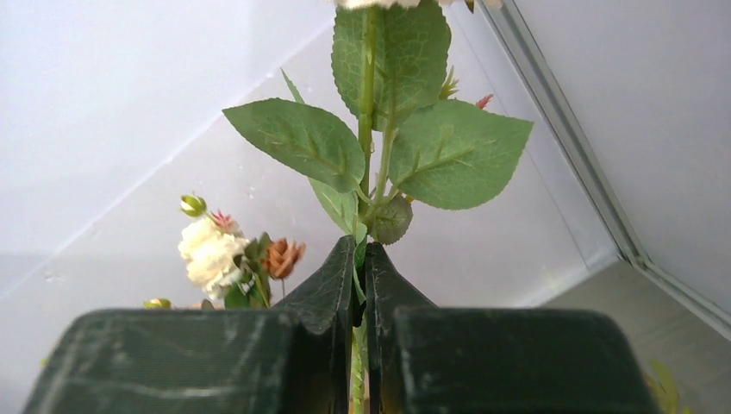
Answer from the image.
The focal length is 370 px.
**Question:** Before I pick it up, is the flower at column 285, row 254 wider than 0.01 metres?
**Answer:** yes

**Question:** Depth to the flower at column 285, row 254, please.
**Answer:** 388 millimetres, roughly.

